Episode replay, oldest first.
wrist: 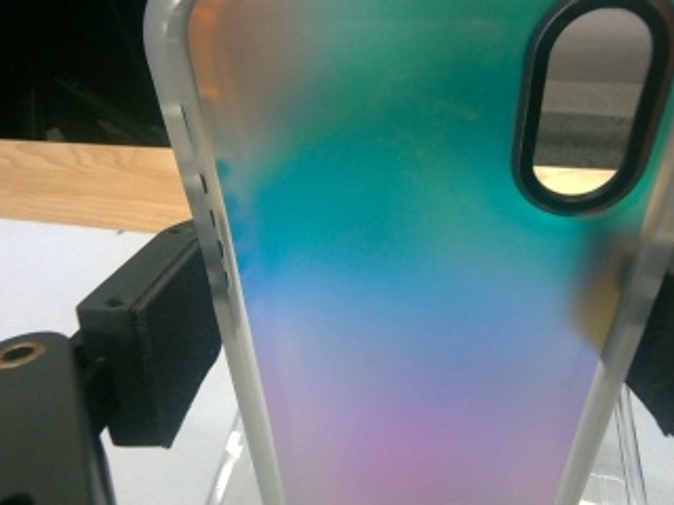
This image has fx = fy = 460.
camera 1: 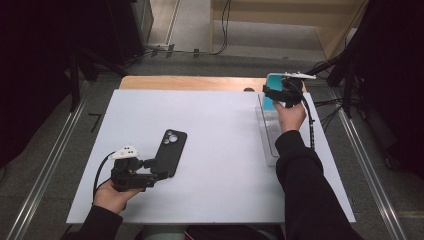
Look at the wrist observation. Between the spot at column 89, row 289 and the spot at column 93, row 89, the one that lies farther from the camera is the spot at column 93, row 89.
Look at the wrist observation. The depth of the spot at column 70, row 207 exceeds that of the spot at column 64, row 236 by 5.0 centimetres.
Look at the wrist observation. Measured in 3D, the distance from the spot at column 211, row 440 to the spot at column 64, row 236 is 18.2 centimetres.
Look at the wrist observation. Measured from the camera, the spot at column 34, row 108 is 125.6 centimetres away.
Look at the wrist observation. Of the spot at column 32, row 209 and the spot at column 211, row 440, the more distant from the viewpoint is the spot at column 32, row 209.
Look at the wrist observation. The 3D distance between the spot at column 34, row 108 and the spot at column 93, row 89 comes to 17.5 centimetres.
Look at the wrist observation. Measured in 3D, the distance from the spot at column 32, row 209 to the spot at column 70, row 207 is 3.1 centimetres.
